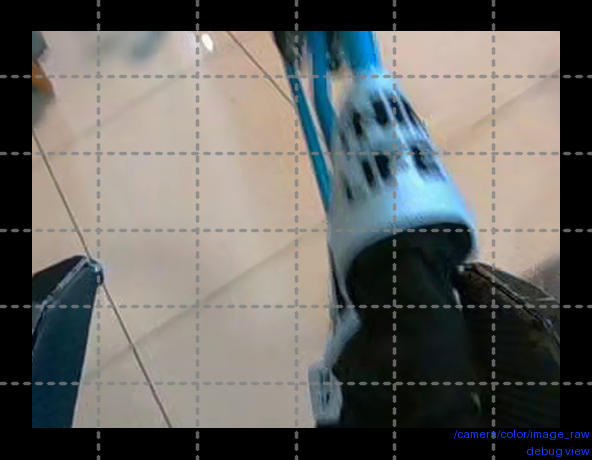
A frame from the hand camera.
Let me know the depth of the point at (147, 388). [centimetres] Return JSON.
{"estimate_cm": 109.3}
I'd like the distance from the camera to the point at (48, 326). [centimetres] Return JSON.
{"estimate_cm": 8.1}
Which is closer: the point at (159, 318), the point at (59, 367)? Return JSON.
{"estimate": "point at (59, 367)"}
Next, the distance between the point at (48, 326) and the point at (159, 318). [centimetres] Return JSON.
{"estimate_cm": 110.4}
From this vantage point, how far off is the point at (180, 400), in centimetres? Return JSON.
{"estimate_cm": 107.6}
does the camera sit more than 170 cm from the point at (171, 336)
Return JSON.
{"estimate": false}
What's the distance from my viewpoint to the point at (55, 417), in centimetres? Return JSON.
{"estimate_cm": 8.3}
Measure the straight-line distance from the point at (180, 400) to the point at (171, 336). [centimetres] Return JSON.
{"estimate_cm": 11.7}
